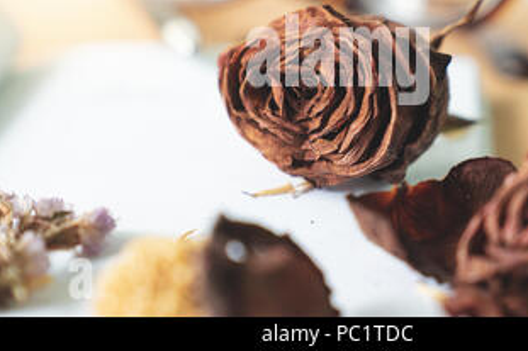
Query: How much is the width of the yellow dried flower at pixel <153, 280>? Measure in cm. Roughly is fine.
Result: 2
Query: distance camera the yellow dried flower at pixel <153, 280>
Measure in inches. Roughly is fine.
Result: 8
